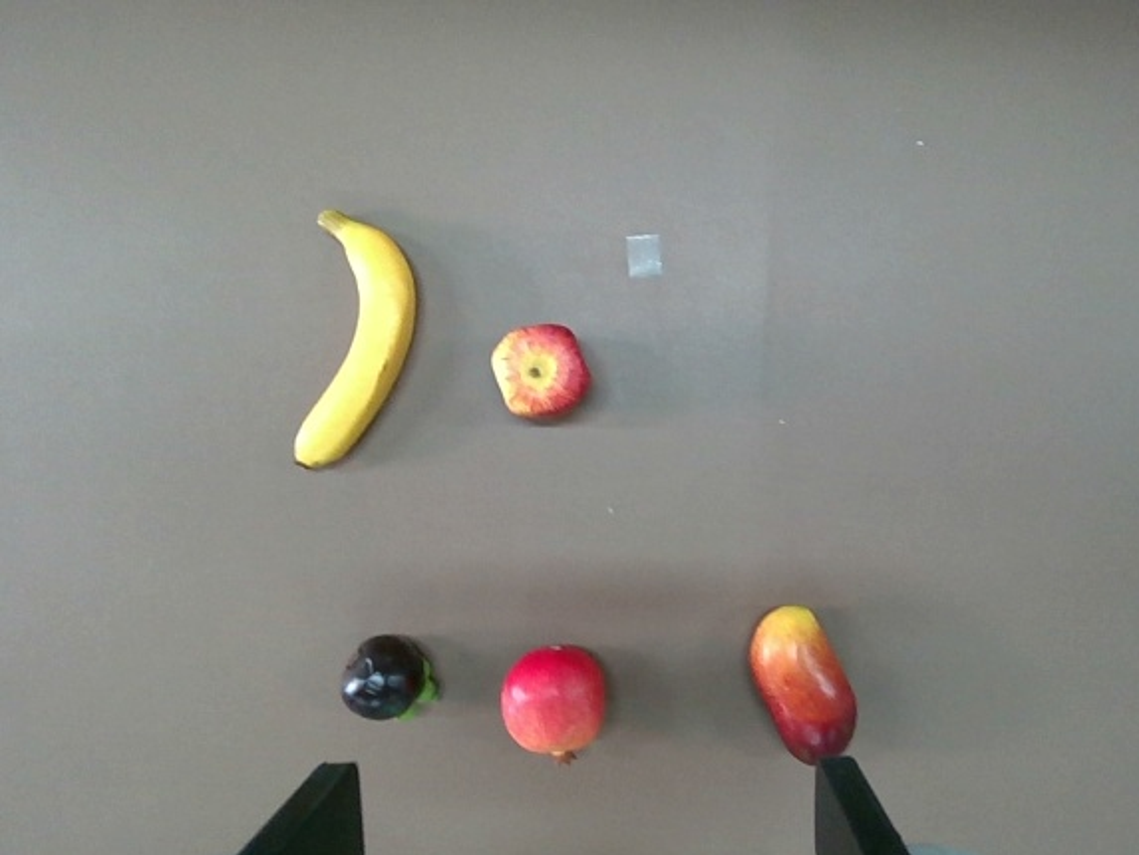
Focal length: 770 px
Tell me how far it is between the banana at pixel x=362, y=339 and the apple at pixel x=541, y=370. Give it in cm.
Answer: 13.9
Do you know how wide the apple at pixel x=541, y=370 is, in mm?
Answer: 61
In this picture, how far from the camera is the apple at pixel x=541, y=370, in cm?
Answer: 52.3
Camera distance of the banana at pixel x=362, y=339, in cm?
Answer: 55.3
